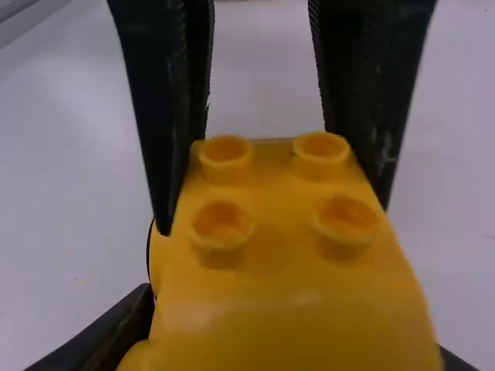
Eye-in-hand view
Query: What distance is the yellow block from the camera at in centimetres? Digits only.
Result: 5.2
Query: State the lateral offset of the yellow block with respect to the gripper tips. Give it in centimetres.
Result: 0.5 to the right
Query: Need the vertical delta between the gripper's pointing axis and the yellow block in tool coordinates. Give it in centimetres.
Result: 3.7 up
